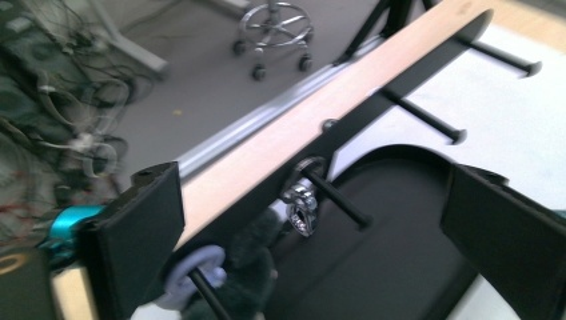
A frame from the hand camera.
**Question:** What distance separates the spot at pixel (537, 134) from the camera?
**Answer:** 0.352 meters

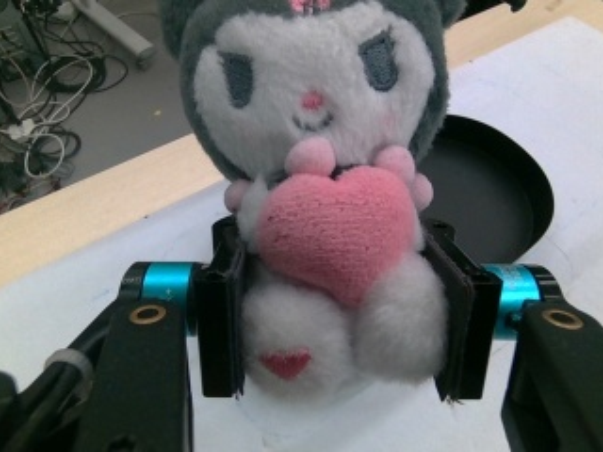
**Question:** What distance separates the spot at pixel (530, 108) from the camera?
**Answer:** 0.442 meters

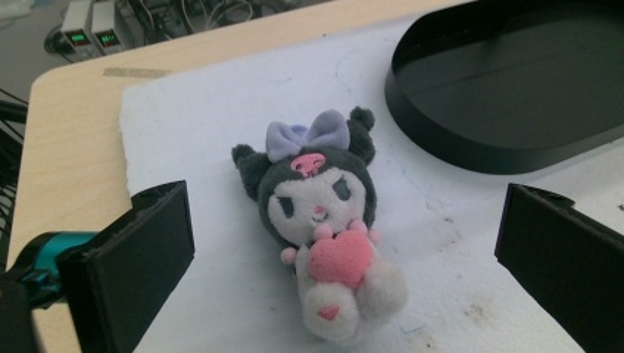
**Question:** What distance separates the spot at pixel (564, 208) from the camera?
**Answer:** 0.073 meters

